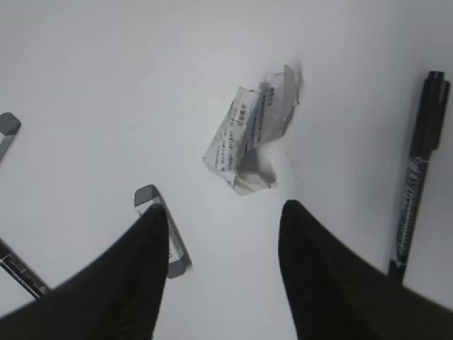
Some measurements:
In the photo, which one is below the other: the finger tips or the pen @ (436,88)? In the photo, the finger tips are below the pen @ (436,88).
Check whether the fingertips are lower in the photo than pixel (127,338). No.
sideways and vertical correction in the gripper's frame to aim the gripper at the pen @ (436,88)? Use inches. The sideways and vertical offset from the gripper's axis to the pen @ (436,88) is 4.5 inches to the right and 1.2 inches up.
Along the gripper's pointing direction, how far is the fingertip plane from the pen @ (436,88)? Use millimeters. The approach depth from the fingertips to the pen @ (436,88) is about 80 millimeters.
